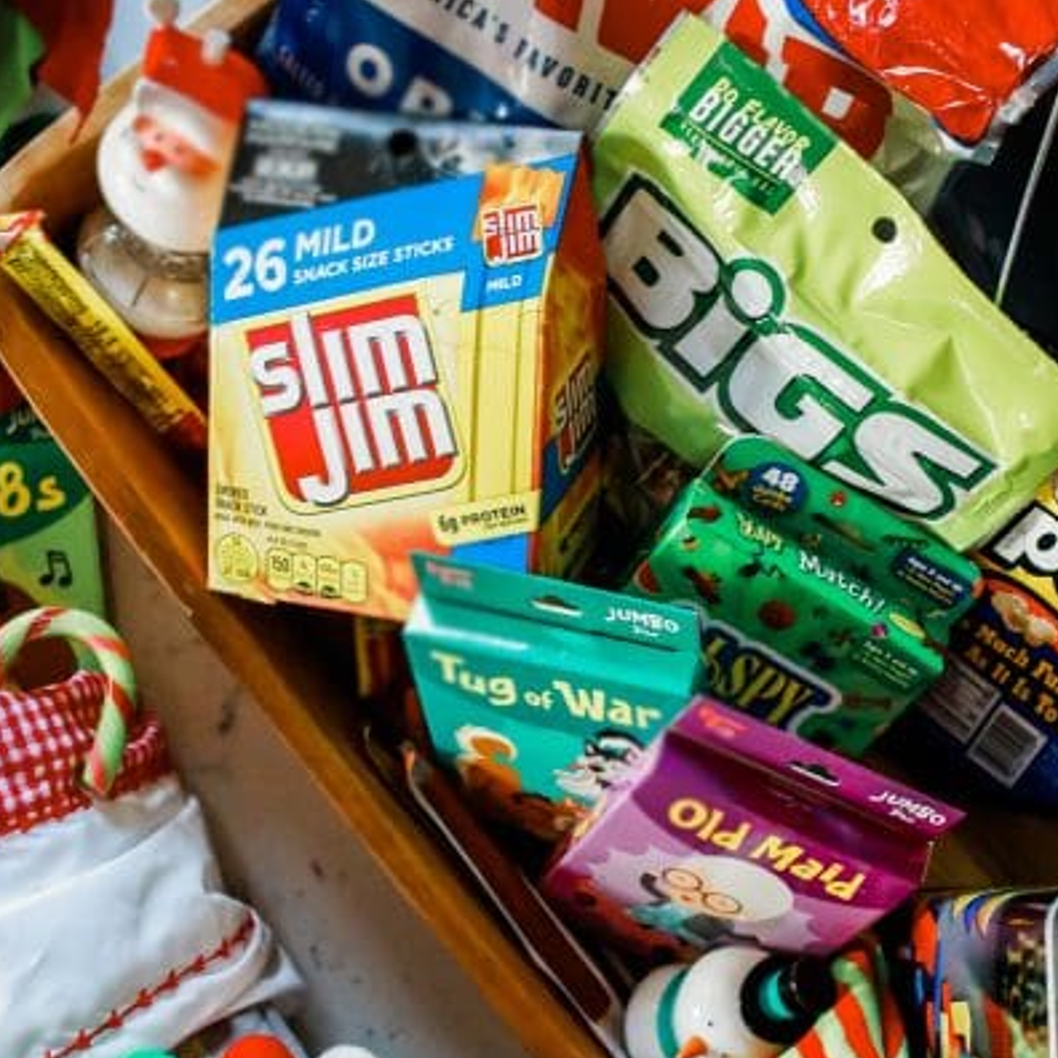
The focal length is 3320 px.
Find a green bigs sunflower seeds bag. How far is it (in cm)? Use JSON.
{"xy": [810, 303], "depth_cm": 93.9}
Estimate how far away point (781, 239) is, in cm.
93.9
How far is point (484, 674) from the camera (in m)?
0.92
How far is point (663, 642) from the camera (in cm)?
90.2
